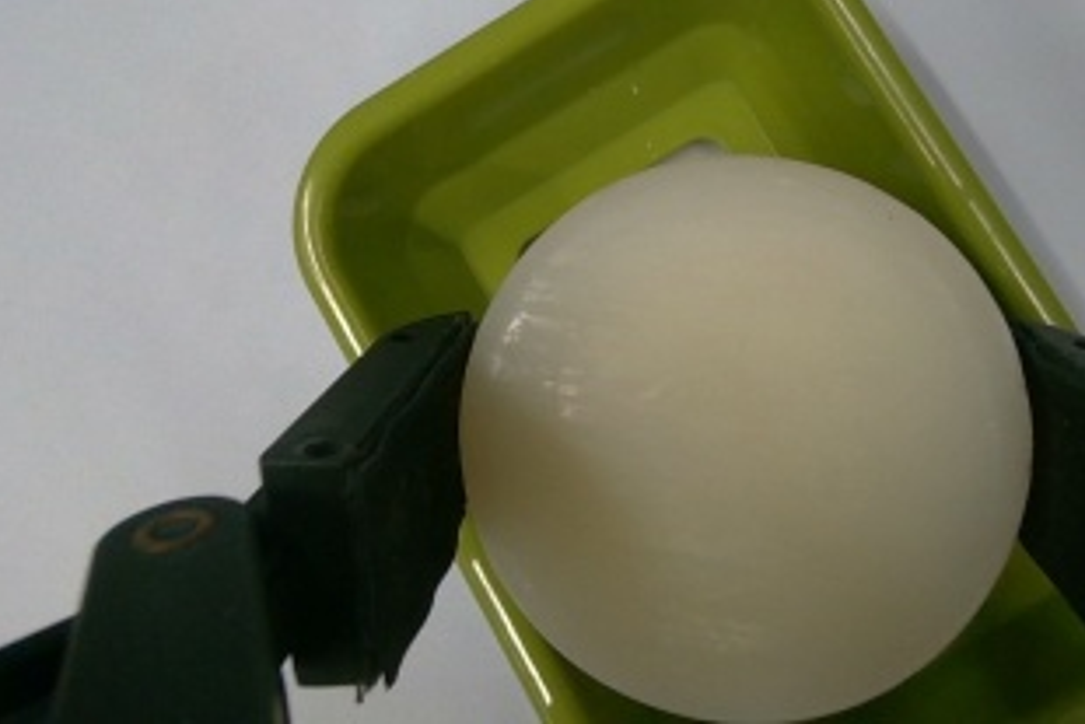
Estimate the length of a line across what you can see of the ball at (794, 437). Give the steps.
True size ~ 6.0 cm
Edge pixels: (463, 437), (1027, 437)
Size in pixels = 1027 - 463 = 564 px
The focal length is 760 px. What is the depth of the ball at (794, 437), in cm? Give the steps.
Depth = focal length * true size / size in pixels = 760 * 6.0 / 564 = 8.1 cm
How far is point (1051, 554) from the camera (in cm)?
8.1
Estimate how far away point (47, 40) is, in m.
0.160
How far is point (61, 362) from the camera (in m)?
0.155
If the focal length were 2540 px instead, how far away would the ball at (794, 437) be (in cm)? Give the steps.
Depth = focal length * true size / size in pixels = 2540 * 6.0 / 564 = 27.0 cm
